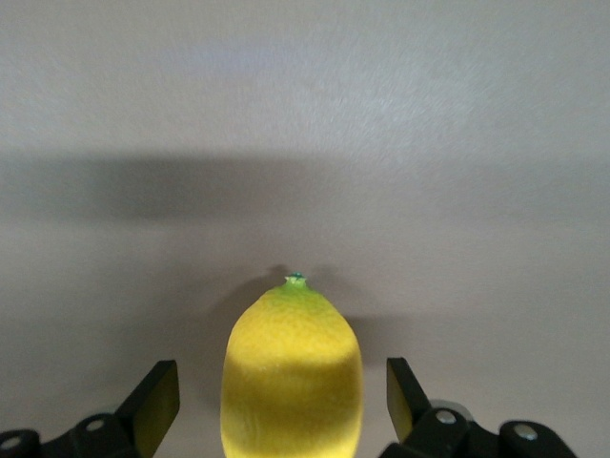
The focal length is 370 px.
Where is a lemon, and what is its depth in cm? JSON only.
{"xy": [291, 403], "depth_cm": 12.4}
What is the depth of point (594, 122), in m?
0.166
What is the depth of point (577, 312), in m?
0.188
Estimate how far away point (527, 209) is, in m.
0.174
